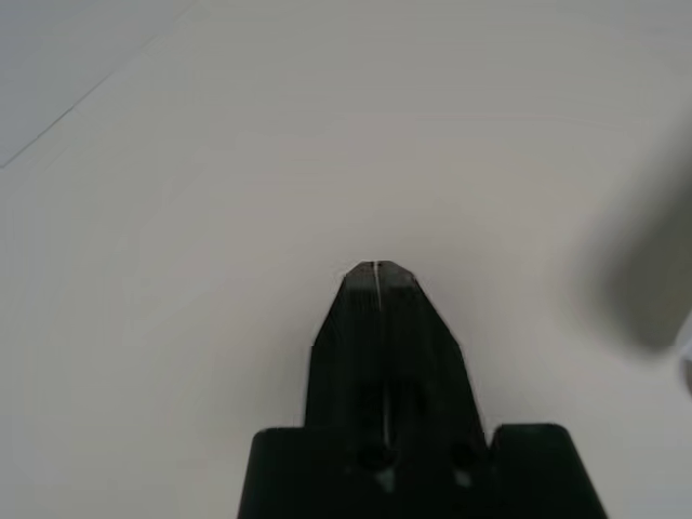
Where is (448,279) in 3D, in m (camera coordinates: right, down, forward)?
(0.049, 0.009, 0.207)

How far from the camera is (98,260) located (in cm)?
26.0

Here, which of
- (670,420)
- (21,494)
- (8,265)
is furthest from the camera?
(8,265)

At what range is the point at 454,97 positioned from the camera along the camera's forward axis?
25.1 centimetres

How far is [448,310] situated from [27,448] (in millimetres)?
225

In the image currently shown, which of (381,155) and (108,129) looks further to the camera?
(108,129)

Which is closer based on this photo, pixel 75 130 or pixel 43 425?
pixel 43 425

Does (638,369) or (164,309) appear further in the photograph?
(164,309)

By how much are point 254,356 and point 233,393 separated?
2.0cm

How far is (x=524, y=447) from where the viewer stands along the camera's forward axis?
0.061 m

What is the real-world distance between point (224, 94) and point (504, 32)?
7.39 inches

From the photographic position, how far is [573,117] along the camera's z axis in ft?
0.752

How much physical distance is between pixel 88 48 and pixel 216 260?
0.847 feet

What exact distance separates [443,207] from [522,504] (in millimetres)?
182

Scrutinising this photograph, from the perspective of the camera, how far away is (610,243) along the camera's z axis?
7.75 inches

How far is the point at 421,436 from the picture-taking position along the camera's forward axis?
0.202 feet

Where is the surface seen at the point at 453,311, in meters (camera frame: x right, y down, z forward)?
(0.050, 0.024, 0.200)

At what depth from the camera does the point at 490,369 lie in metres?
0.186

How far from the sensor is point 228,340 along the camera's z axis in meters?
0.219

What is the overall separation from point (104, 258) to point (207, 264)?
0.072 m

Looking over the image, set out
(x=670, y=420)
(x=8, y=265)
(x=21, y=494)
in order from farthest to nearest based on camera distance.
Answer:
(x=8, y=265) > (x=21, y=494) > (x=670, y=420)

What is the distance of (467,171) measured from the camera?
229mm

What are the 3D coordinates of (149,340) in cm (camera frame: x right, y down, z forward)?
(-10.6, 4.2, 22.9)
